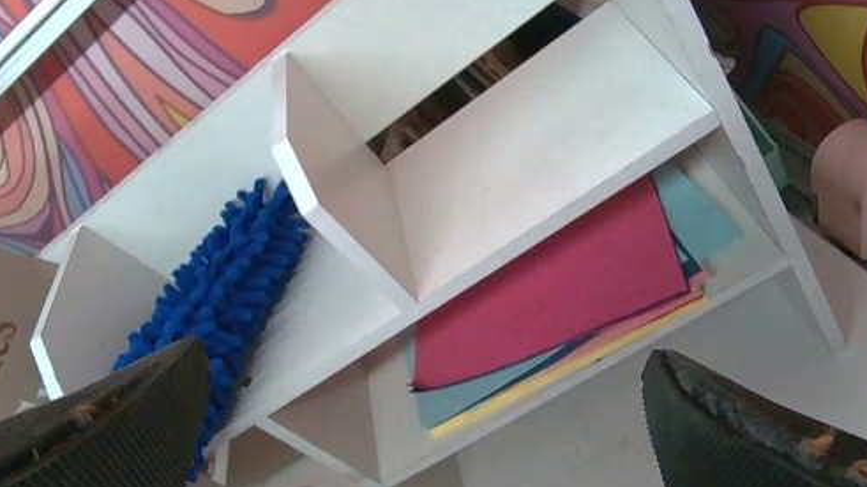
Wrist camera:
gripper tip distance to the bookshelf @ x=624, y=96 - 28.4 centimeters.
